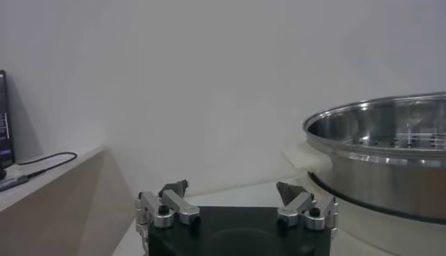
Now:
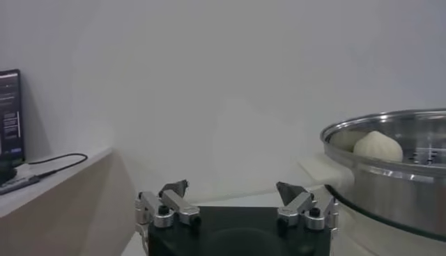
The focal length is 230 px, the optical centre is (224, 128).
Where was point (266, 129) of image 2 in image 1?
[255, 121]
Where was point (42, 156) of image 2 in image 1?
[32, 156]
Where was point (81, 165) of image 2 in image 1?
[70, 164]
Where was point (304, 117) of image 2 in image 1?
[292, 108]
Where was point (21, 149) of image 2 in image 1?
[10, 150]
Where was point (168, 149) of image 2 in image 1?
[159, 144]
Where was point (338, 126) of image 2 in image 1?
[321, 116]
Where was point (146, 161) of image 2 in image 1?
[138, 158]
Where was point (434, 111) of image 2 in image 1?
[413, 98]
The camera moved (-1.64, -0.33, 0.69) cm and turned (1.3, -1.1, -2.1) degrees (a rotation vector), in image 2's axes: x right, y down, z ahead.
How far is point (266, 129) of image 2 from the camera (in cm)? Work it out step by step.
Match in image 1: (255, 121)
Lens distortion: small
Without the rotation = (255, 121) rotated by (-1.3, 1.1, 2.1) degrees = (260, 127)
Parallax in x = 260 - 266 = -6 px, too small to triangulate
Depth ≈ 63.2 cm
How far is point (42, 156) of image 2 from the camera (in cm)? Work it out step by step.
Match in image 1: (32, 156)
Lens distortion: small
Without the rotation = (32, 156) rotated by (-1.3, 1.1, 2.1) degrees = (38, 154)
Parallax in x = 38 - 42 = -4 px, too small to triangulate
Depth ≈ 69.0 cm
